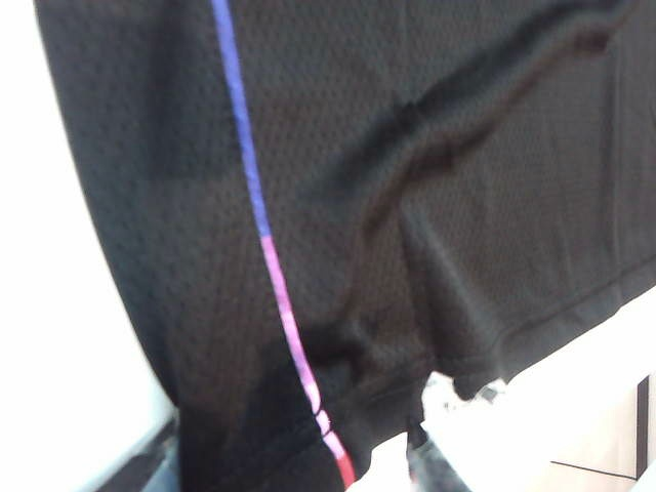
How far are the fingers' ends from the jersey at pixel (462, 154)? My estimate: 106 mm.
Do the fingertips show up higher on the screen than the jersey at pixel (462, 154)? No.
